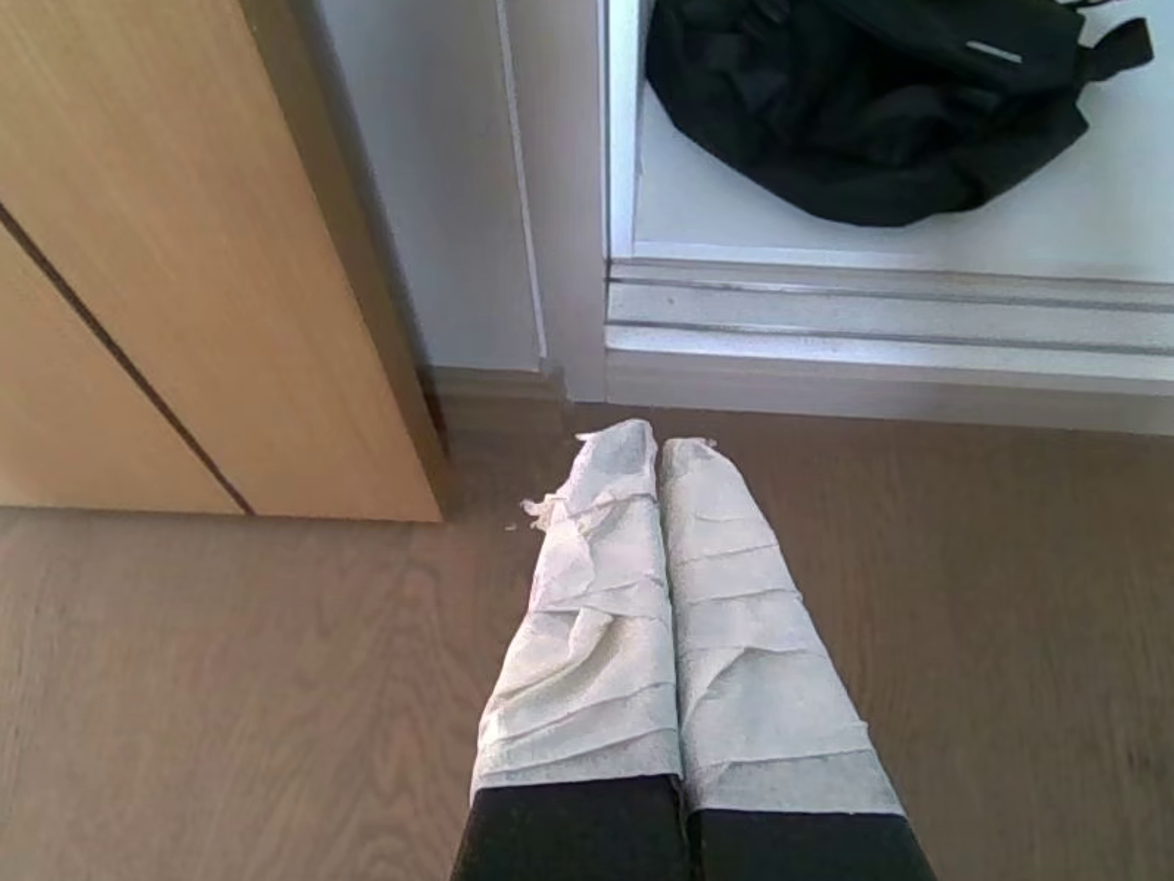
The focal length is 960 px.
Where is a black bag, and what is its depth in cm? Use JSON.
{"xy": [872, 75], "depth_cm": 76.6}
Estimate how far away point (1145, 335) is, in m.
0.752
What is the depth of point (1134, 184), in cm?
80.8
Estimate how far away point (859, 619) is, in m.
0.740
